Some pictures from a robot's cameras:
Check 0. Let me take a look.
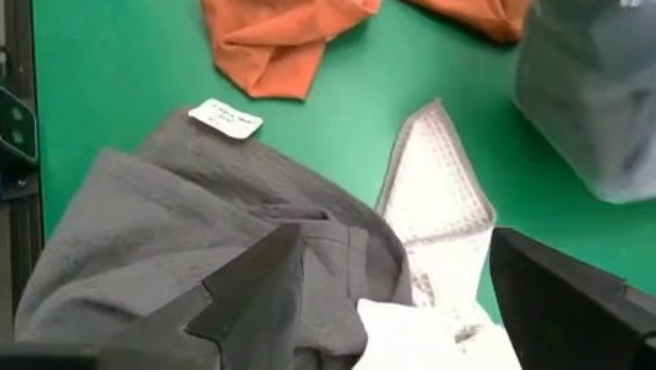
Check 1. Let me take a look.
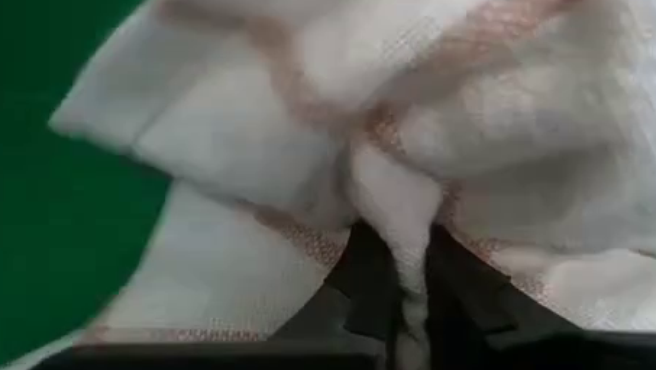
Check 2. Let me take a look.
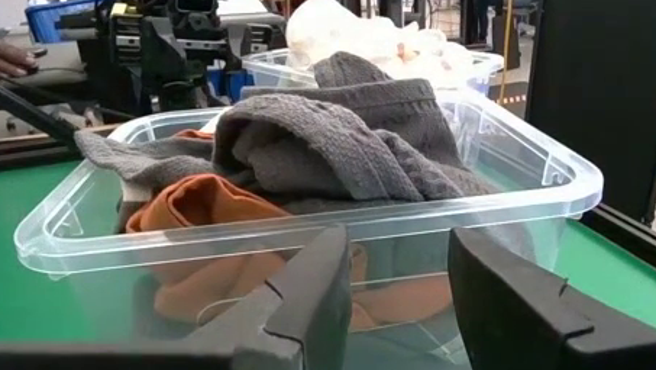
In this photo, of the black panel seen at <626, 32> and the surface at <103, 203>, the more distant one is the black panel seen at <626, 32>.
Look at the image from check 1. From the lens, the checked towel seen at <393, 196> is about 4 inches away.
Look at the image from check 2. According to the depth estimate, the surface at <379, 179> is 7 inches from the camera.
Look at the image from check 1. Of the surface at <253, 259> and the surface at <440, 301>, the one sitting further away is the surface at <253, 259>.
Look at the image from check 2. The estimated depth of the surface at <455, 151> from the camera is 12 inches.
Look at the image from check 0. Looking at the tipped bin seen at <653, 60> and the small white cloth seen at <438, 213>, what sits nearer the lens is the tipped bin.
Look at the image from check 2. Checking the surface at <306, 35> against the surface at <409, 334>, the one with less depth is the surface at <409, 334>.
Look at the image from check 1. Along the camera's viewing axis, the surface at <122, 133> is 4 inches out.
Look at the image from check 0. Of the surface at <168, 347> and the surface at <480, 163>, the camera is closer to the surface at <168, 347>.
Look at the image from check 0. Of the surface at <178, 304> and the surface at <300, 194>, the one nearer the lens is the surface at <178, 304>.
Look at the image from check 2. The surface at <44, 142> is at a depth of 30 inches.
